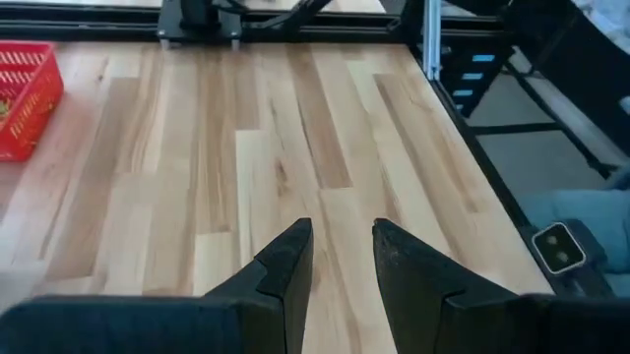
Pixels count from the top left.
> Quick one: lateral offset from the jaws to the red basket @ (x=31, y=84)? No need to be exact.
It comes to 32 cm to the left.
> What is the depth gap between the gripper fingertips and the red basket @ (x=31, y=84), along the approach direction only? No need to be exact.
26 cm.
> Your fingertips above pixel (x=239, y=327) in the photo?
Yes.
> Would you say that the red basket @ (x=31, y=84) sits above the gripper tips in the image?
Yes.
